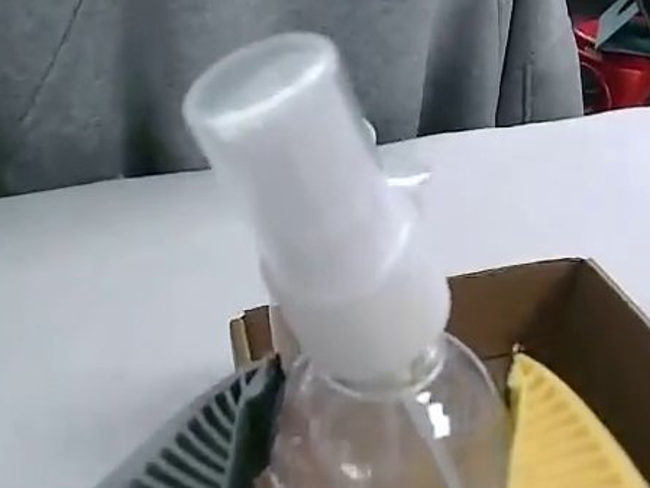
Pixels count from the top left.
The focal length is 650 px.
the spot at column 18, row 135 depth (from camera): 0.415 metres.
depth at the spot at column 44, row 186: 0.432 metres.
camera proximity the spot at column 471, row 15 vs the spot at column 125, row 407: The spot at column 125, row 407.
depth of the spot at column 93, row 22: 0.384 metres.
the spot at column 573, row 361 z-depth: 0.280 metres.
